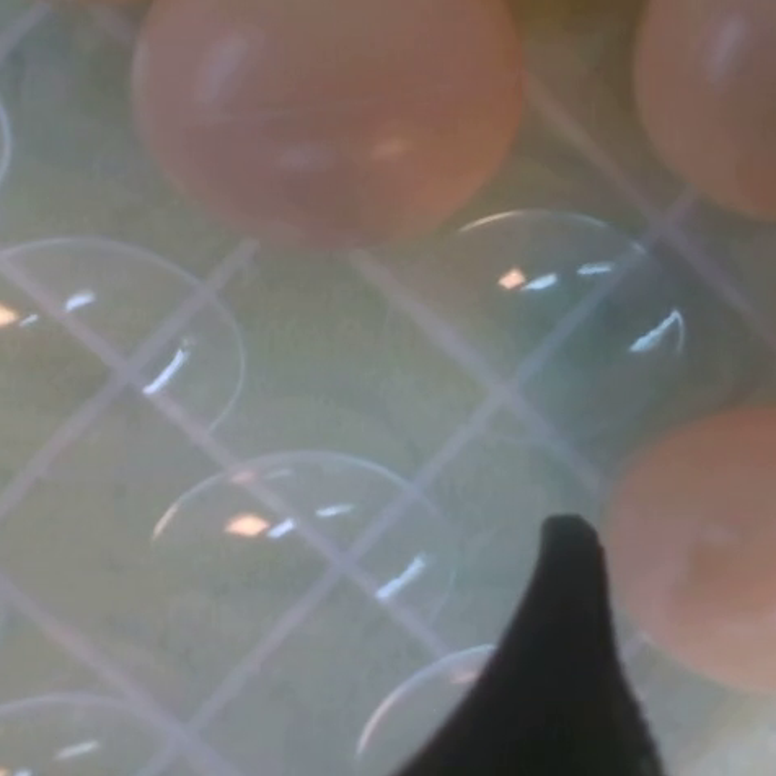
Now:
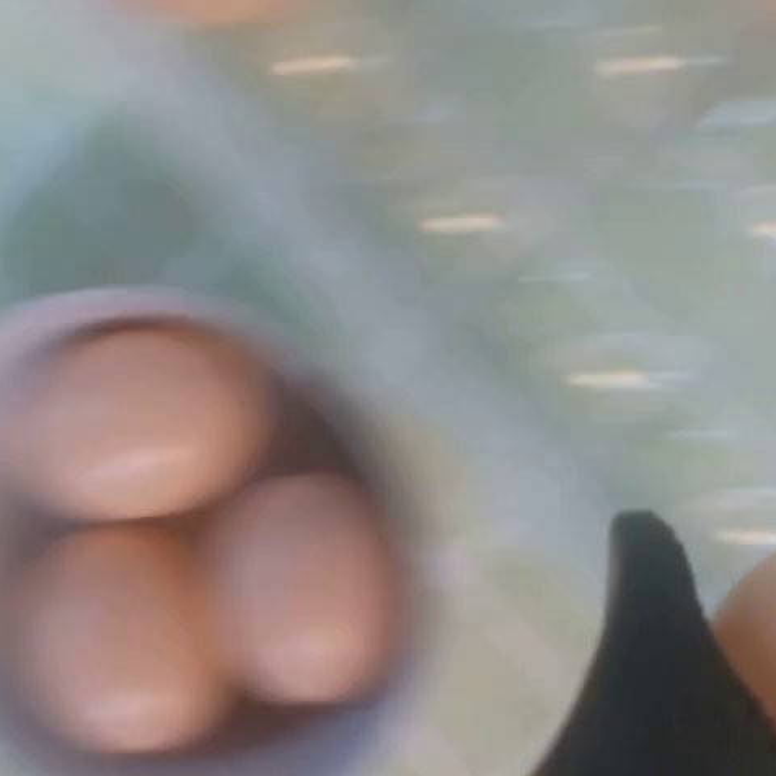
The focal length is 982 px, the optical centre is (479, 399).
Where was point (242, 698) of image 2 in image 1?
out of view
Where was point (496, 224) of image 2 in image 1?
out of view
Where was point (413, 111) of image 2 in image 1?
out of view
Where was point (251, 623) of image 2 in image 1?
out of view
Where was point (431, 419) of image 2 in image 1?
out of view
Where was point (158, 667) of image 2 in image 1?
out of view
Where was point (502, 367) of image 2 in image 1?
out of view
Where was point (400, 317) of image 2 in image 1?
out of view
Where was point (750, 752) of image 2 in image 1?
on the gripper
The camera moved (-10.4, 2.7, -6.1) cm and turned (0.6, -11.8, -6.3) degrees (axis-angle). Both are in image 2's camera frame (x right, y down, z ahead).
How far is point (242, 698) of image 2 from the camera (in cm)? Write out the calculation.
Match in image 1: out of view, so can't triangulate
Depth ~ 23.4 cm
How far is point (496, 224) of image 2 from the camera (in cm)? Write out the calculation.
Match in image 1: out of view, so can't triangulate
Depth ~ 24.5 cm
